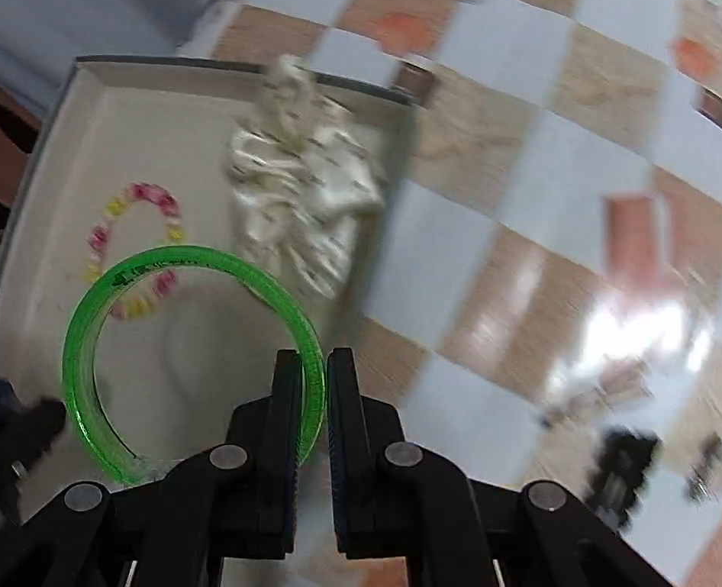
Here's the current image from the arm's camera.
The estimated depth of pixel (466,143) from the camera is 21.6 cm.
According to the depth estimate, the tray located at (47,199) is 23.7 cm from the camera.
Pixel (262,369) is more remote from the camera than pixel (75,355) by 9.1 cm.
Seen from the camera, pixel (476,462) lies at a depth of 20.1 cm.
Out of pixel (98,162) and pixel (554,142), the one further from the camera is pixel (98,162).
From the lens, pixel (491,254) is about 21.0 cm away.
